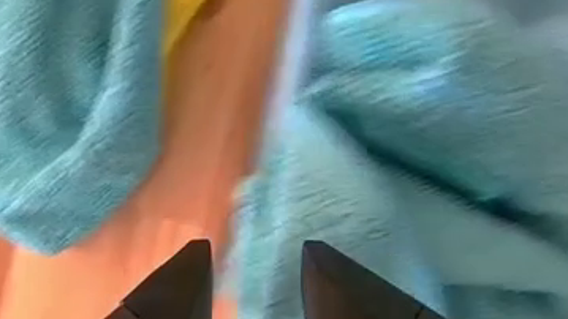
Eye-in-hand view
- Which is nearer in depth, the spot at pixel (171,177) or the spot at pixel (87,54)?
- It looks like the spot at pixel (87,54) is nearer.
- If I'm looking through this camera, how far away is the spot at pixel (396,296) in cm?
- It's roughly 7.9 cm from the lens.
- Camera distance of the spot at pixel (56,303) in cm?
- Depth: 23.3 cm.
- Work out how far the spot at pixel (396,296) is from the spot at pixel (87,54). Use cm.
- About 14.8 cm apart.
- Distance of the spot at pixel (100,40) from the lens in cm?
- I'd estimate 18.1 cm.
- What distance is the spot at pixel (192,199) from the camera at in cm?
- Close to 23.4 cm.
